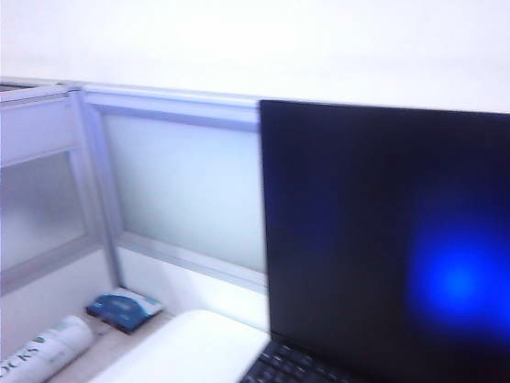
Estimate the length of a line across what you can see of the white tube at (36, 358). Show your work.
Physical size ≈ 6.5 cm
Endpoints: (26, 345), (49, 376)
Size in the image = sqrt((49 - 26)^2 + (376 - 345)^2) = 39 px
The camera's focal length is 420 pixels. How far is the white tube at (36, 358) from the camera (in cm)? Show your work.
Distance from the camera = focal length * physical size / size in the image = 420 * 6.5 / 39 = 70.0 cm
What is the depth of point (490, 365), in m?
0.437
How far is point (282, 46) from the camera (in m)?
0.546
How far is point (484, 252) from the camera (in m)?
0.394
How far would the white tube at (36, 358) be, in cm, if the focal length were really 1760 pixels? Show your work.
Distance from the camera = focal length * physical size / size in the image = 1760 * 6.5 / 39 = 293.3 cm
